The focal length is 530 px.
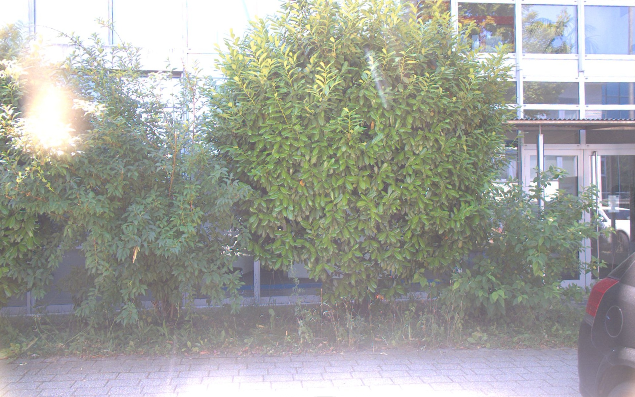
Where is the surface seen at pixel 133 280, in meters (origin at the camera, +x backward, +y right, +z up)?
(-4.85, -1.72, -0.74)

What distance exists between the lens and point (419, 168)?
205 inches

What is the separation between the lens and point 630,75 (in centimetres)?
998

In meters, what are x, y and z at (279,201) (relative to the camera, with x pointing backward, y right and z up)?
(-5.20, -0.42, -0.06)

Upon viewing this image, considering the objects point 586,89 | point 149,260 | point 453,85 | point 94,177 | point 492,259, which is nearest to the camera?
point 94,177

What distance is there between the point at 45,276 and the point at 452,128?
4.13 m

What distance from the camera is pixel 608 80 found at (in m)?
9.92

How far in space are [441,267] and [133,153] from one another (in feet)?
11.0

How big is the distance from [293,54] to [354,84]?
0.94 metres

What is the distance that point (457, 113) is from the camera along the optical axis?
543 cm

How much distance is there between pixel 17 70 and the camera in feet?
14.6

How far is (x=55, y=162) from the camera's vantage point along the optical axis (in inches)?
163

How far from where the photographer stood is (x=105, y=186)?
193 inches

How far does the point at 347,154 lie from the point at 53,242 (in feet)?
9.78

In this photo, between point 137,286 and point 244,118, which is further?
point 244,118

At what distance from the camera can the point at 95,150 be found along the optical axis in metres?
4.75

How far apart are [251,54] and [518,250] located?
3.53 metres

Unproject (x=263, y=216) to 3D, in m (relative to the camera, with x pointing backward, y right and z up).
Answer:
(-5.24, -0.58, -0.20)

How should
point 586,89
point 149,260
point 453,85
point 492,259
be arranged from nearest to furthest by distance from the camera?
point 149,260 → point 453,85 → point 492,259 → point 586,89

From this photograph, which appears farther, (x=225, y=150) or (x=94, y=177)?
(x=225, y=150)

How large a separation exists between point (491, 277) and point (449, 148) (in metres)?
1.79

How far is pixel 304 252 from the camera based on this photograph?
538 cm
